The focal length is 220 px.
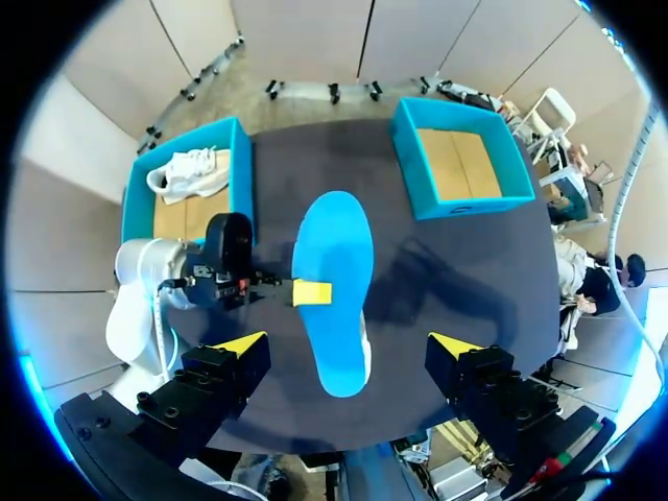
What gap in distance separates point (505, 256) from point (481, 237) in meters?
0.12

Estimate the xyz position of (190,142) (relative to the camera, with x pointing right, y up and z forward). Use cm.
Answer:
(-40.7, 29.5, 40.0)

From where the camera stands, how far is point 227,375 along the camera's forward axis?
65mm

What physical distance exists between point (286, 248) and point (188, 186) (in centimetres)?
32.0

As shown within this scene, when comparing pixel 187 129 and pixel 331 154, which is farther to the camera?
pixel 187 129

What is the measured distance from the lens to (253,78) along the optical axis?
1368 mm

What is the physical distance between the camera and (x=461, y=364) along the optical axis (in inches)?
3.17

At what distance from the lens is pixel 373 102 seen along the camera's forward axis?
1.45 m

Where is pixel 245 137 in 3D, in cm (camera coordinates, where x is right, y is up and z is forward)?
(-26.9, 31.3, 46.9)

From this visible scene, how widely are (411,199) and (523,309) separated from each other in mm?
552

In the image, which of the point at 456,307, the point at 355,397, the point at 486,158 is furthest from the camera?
the point at 486,158

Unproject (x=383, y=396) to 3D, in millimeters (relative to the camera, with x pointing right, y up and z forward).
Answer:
(94, -376, 505)

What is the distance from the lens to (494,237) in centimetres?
57.6

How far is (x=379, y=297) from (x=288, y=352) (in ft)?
0.86

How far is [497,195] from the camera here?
1.928 ft

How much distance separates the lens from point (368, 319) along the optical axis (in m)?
0.52

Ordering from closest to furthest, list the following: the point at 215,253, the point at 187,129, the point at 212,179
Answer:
1. the point at 215,253
2. the point at 212,179
3. the point at 187,129

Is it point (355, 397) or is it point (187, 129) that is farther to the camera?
point (187, 129)

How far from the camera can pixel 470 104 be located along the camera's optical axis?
1450 millimetres

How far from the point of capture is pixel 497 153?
1.820ft

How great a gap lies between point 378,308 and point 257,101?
181.0 cm

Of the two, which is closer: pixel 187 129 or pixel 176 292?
pixel 176 292

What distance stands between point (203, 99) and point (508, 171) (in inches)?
92.99
